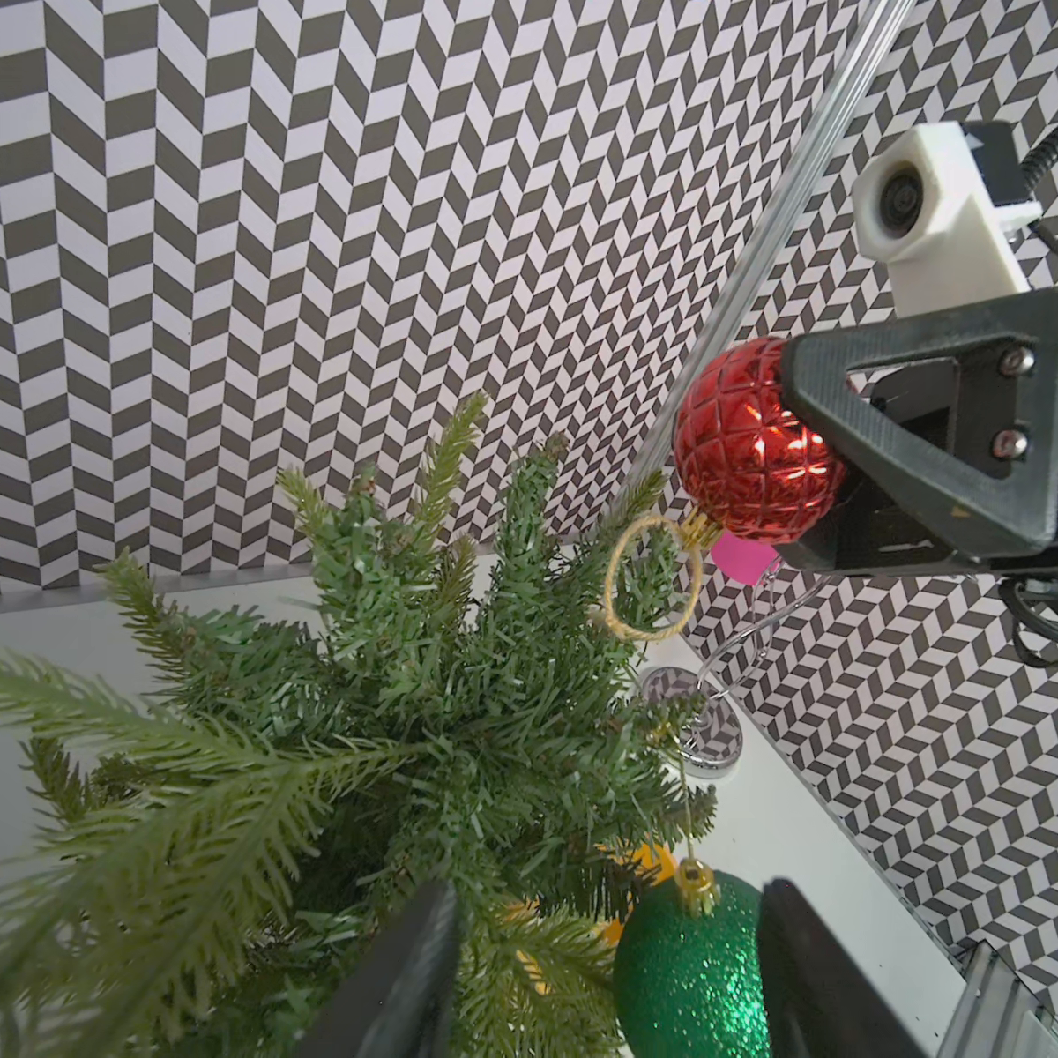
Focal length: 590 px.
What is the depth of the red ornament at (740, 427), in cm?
15.9
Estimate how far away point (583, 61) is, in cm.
47.9
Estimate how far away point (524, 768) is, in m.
0.18
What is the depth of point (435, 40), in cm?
41.3
